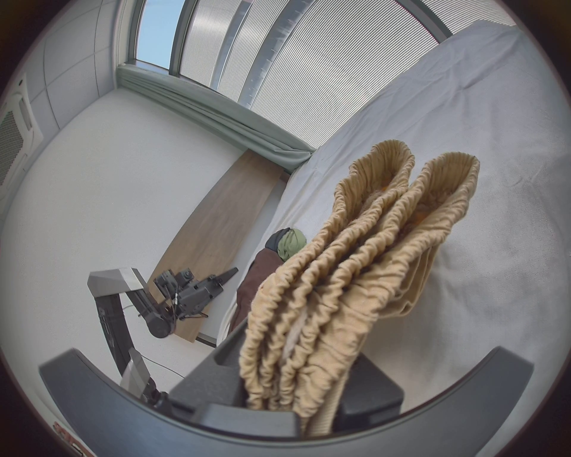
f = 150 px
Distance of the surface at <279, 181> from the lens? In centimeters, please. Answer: Approximately 132.6 cm.
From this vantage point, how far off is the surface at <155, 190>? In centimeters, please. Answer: Approximately 85.3 cm.
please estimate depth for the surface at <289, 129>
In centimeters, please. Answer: Approximately 112.2 cm.
